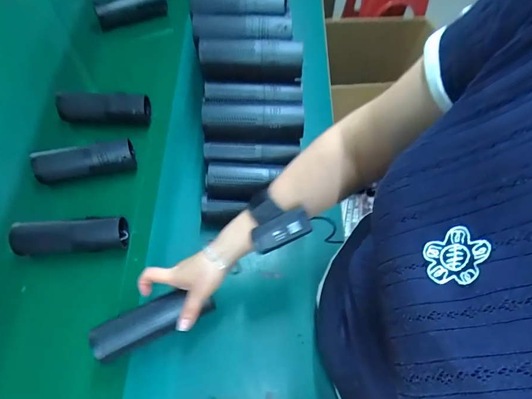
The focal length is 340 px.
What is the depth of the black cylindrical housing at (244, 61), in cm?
55.7
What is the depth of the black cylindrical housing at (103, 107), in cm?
66.7
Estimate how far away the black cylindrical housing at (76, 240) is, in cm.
55.1
